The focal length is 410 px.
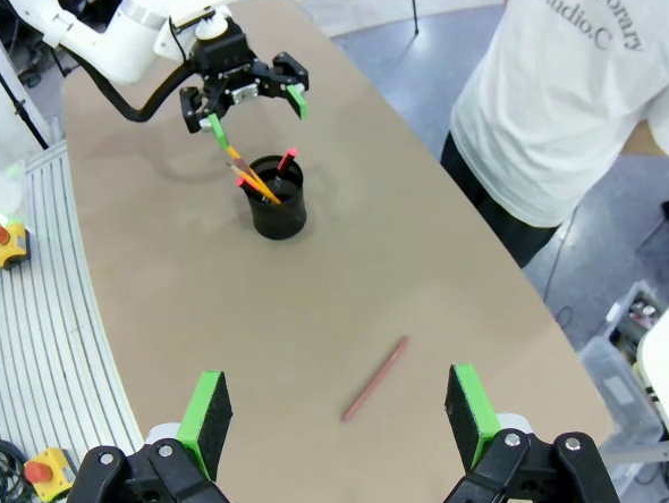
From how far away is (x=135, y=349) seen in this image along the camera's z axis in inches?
20.88

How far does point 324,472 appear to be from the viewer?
466mm

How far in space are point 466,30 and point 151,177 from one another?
8.323 feet

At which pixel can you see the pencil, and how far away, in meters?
[250,179], 0.525 meters

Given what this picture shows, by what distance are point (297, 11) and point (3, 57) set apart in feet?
5.351

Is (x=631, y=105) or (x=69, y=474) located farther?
(x=69, y=474)

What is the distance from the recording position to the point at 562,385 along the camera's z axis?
51.4 cm

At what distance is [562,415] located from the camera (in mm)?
494

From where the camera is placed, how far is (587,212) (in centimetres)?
177.8

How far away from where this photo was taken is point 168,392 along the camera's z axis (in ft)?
1.658

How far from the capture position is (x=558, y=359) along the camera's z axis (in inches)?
20.90

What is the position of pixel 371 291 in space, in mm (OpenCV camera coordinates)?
(52, 56, 576)

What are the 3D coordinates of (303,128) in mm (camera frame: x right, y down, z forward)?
(-55, -217, 707)

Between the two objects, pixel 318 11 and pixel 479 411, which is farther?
pixel 318 11

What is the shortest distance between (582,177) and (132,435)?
910mm

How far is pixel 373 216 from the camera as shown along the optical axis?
0.629 metres

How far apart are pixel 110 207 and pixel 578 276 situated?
1.793 metres

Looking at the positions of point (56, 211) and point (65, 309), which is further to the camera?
point (56, 211)
